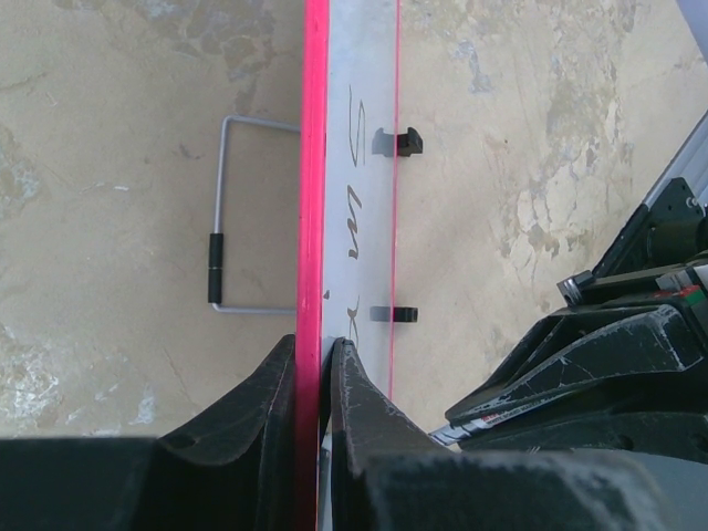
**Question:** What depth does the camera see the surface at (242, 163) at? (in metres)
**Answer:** I'd say 0.374 metres.

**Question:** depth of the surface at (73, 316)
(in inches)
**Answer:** It's about 12.6 inches away.

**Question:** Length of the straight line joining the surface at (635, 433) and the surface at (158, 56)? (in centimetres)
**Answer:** Around 37.5 centimetres, point to point.

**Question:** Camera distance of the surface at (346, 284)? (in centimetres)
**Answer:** Somewhere near 16.1 centimetres.

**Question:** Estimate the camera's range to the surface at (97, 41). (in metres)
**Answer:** It's roughly 0.330 metres from the lens.

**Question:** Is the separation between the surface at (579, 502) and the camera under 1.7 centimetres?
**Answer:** No

